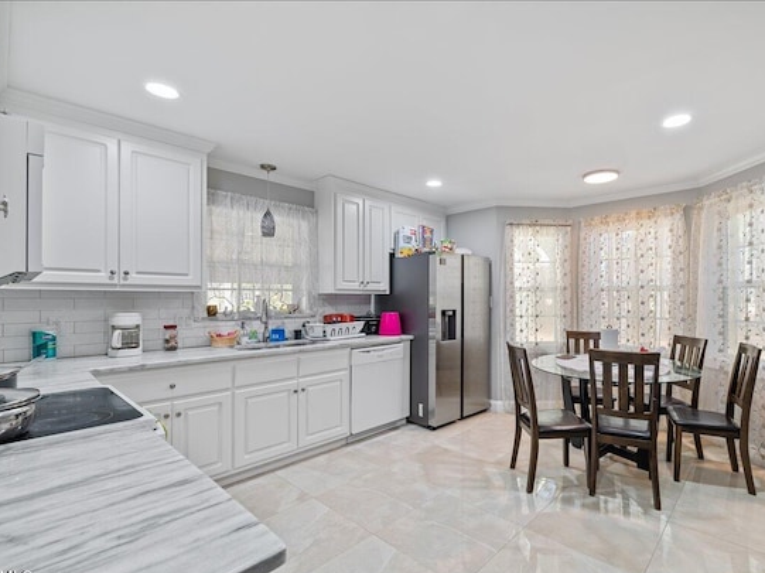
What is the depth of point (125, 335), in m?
2.660
